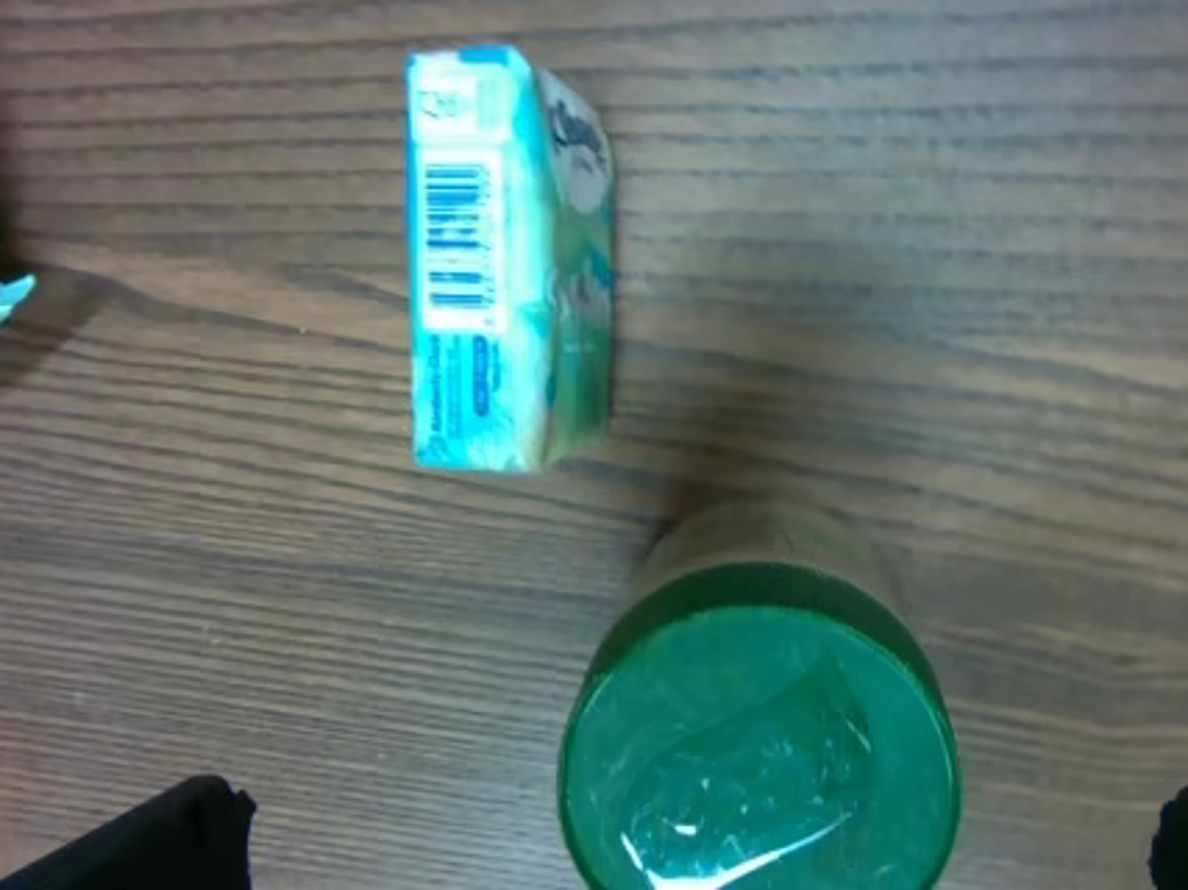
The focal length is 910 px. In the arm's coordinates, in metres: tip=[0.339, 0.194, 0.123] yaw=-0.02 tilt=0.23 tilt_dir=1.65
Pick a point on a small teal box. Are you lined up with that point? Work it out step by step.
Small teal box: pixel (507, 257)
Going straight down, the gripper lands at: (734, 664)
Offset right in the image ≈ -0.041 m
Offset up in the image ≈ 0.062 m
Image right, in the arm's axes = (cos(yaw), sin(yaw)) = (cos(-0.02), sin(-0.02)) = (1.000, -0.020)
Image up, in the arm's axes = (-sin(yaw), cos(yaw)) = (0.020, 1.000)
Move = offset right · image right + offset up · image up = -0.041 · (1.000, -0.020) + 0.062 · (0.020, 1.000) = (-0.040, 0.063) m
Goal = tip + move = (0.339, 0.194) + (-0.040, 0.063) = (0.299, 0.257) m
Length of the move = √((-0.040)² + 0.063²) = 0.075 m
Lined up (within 0.02 m)? 0.075 ≥ 0.02, so no
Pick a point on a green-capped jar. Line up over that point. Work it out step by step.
Green-capped jar: pixel (758, 766)
Going straight down, the gripper lands at: (734, 664)
Offset right in the image ≈ 0.003 m
Offset up in the image ≈ -0.017 m
Image right, in the arm's axes = (cos(yaw), sin(yaw)) = (cos(-0.02), sin(-0.02)) = (1.000, -0.020)
Image up, in the arm's axes = (-sin(yaw), cos(yaw)) = (0.020, 1.000)
Move = offset right · image right + offset up · image up = 0.003 · (1.000, -0.020) + (-0.017) · (0.020, 1.000) = (0.003, -0.017) m
Goal = tip + move = (0.339, 0.194) + (0.003, -0.017) = (0.342, 0.177) m
Length of the move = √(0.003² + (-0.017)²) = 0.017 m
Lined up already (within 0.02 m)? 0.017 < 0.02, so yes
